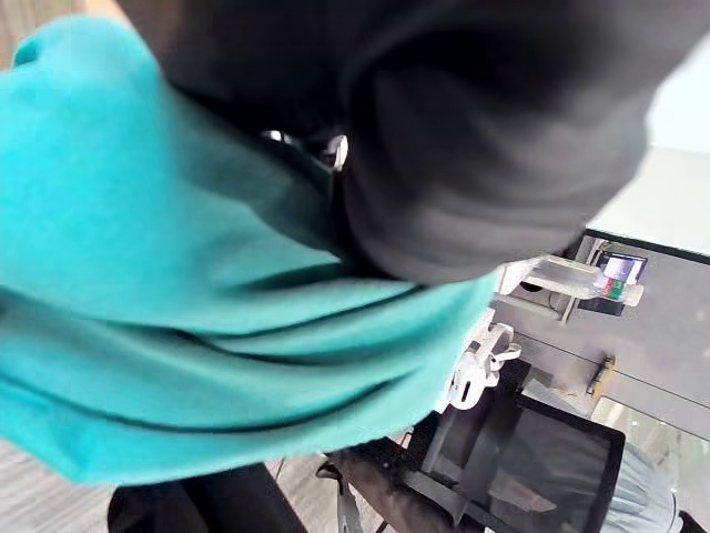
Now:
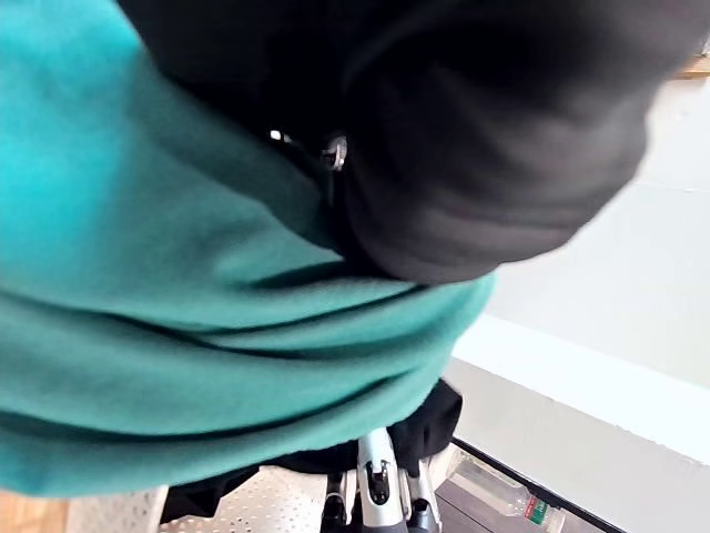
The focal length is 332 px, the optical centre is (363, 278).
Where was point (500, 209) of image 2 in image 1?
on the gripper
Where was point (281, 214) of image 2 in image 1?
moved
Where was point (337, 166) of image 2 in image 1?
moved
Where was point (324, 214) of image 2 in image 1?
moved
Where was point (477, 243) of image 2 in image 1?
on the gripper
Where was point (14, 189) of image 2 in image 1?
out of view
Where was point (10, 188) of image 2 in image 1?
out of view
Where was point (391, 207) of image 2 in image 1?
on the gripper
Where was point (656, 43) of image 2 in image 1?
on the gripper
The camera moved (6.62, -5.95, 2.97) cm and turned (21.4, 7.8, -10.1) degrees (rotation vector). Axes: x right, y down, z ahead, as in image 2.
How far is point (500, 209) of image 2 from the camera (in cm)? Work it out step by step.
In image 1: it moves with the camera, so can't triangulate
Depth ≈ 6.1 cm
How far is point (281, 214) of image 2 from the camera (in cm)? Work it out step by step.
In image 1: it moved, so can't triangulate
Depth ≈ 7.5 cm
